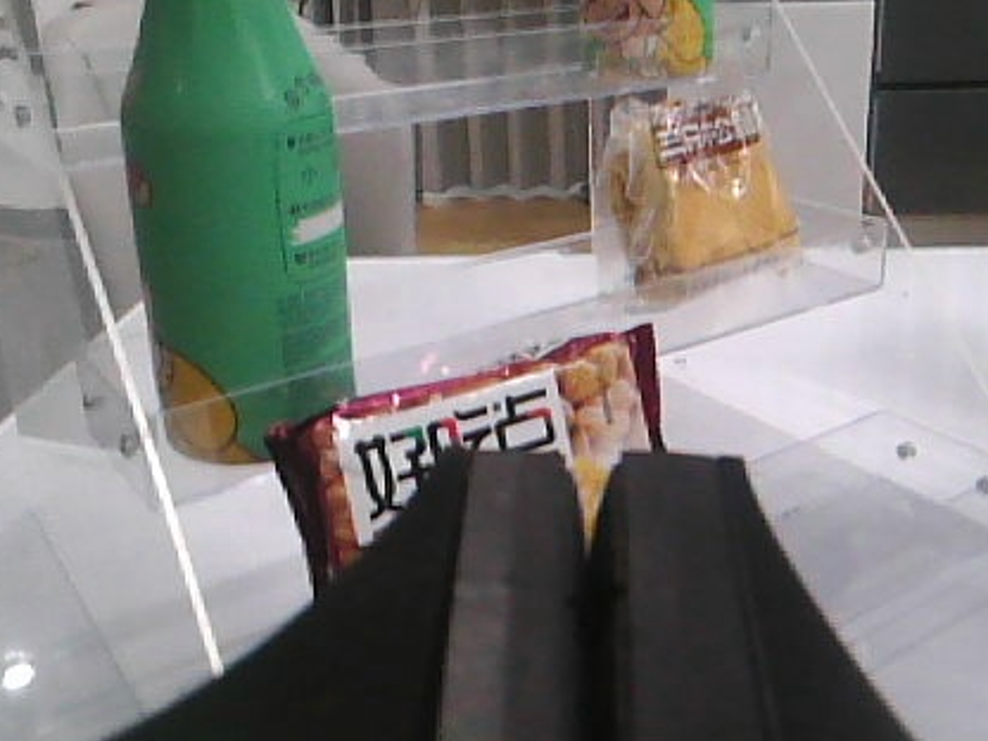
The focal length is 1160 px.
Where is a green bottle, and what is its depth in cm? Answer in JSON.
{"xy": [229, 143], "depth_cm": 35.4}
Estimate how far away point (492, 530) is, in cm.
9.9
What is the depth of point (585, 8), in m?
0.553
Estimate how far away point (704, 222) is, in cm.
50.5
